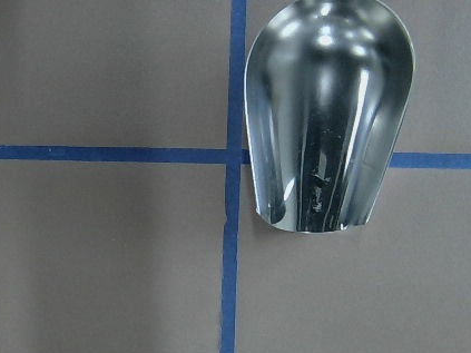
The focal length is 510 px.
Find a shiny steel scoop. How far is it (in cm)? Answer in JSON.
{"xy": [326, 129], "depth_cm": 31.5}
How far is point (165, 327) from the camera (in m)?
0.356
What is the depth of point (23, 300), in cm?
36.3
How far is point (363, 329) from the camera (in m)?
0.346
